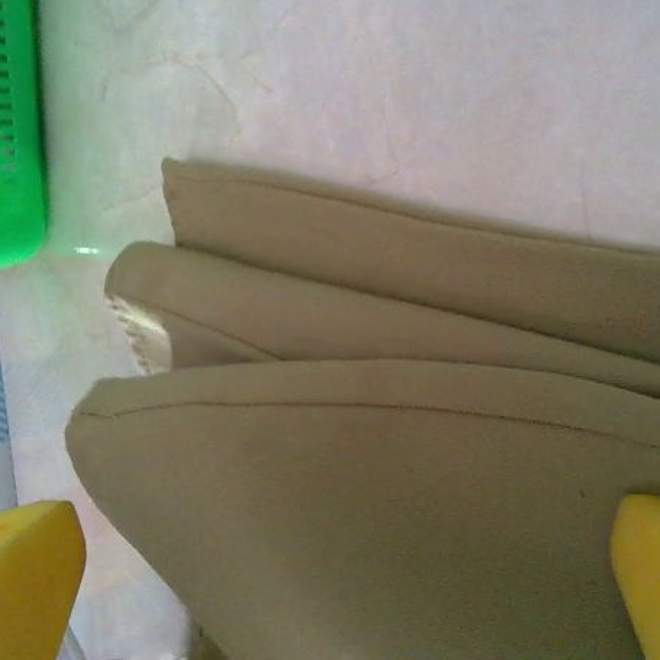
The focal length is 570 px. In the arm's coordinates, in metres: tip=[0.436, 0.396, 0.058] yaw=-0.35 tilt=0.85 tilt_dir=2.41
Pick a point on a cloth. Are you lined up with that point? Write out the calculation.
Cloth: pixel (390, 443)
Going straight down, the gripper lands at: (444, 476)
Offset right in the picture ~ -0.012 m
Offset up in the picture ~ 0.004 m
Picture right, in the arm's axes = (cos(yaw), sin(yaw)) = (cos(-0.35), sin(-0.35)) = (0.939, -0.343)
Picture up, in the arm's axes = (-sin(yaw), cos(yaw)) = (0.343, 0.939)
Move = offset right * picture right + offset up * picture up = -0.012 * (0.939, -0.343) + 0.004 * (0.343, 0.939) = (-0.010, 0.008) m
Target = tip + move = (0.436, 0.396) + (-0.010, 0.008) = (0.426, 0.404) m
Distance to move = sqrt((-0.010)**2 + 0.008**2) = 0.013 m
Lined up (within 0.02 m)? 0.013 < 0.02, so yes
